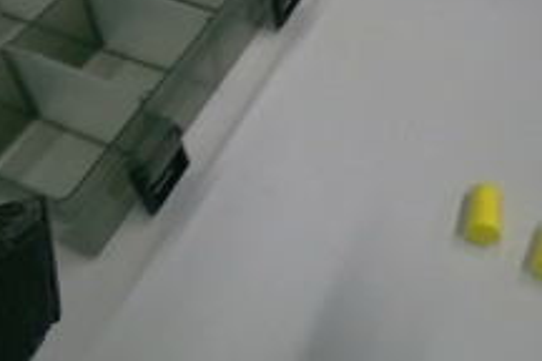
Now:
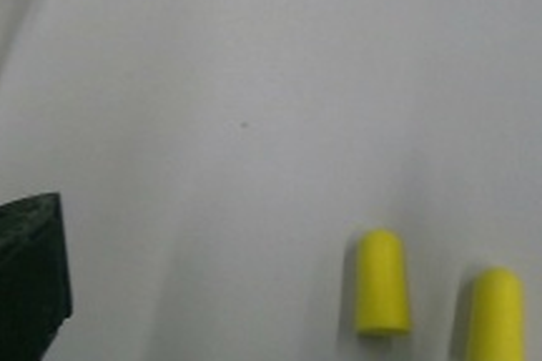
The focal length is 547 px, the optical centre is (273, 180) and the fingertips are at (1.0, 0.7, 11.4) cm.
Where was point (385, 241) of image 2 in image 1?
[490, 185]
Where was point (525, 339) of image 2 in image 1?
out of view
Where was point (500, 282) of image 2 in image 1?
out of view
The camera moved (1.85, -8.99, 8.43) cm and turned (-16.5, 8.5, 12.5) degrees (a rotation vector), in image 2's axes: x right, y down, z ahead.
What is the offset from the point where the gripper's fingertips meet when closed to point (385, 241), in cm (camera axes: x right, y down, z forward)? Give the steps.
In image 1: (490, 185)
Lens distortion: small
With the camera's turn undone = (490, 185) rotated by (16.5, -8.5, -12.5) degrees = (388, -12)
Shift in y = -12 - 241 = -253 px
Pixels from centre = -12 - 180 = -192 px
Depth = (focal length * move down - pixels from centre * move ahead) / shift = (547 * (-8.99) - (-192) * 8.43) / (-253) = (-4917.53 - (-1618.56)) / (-253) = -3298.97 / (-253) = 13.0 cm
Right of the camera = (x - centre x) * depth / focal length = (385 - 273) * 13.0 / 547 = 2.7 cm
Down from the camera = (y - centre y) * depth / focal length = (241 - 180) * 13.0 / 547 = 1.4 cm
From the fingertips = (right, down, depth) - fingertips = (2.7, 1.4, 13.0) - (1.0, 0.7, 11.4) = (1.7, 0.7, 1.6) cm
Between the fingers? maybe
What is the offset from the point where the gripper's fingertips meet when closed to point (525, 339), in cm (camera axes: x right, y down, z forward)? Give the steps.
In image 1: out of view, so can't triangulate
Depth by eye: about 13.6 cm
Right of the camera = (x - centre x) * depth / focal length = (525 - 273) * 13.6 / 547 = 6.3 cm
Down from the camera = (y - centre y) * depth / focal length = (339 - 180) * 13.6 / 547 = 4.0 cm
From the fingertips = (right, down, depth) - fingertips = (6.3, 4.0, 13.6) - (1.0, 0.7, 11.4) = (5.3, 3.3, 2.2) cm
Between the fingers? no
